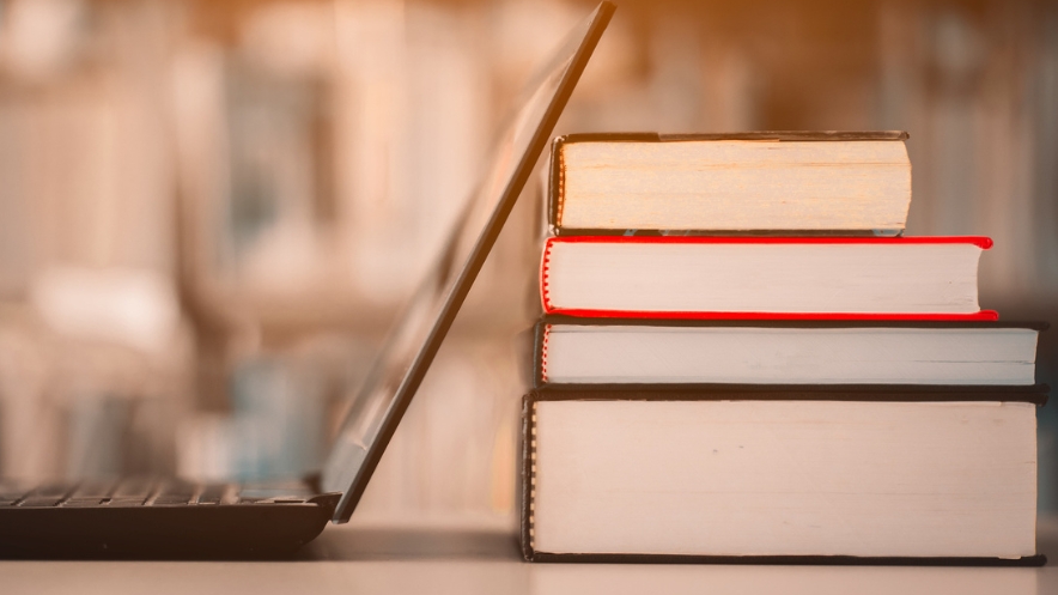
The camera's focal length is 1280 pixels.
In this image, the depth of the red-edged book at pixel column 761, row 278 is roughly 49.2cm.
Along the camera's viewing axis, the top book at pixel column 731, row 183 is 49.9cm out.
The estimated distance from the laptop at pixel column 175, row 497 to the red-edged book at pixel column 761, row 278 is 25.1cm.
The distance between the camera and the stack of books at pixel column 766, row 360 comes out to 48.5cm.
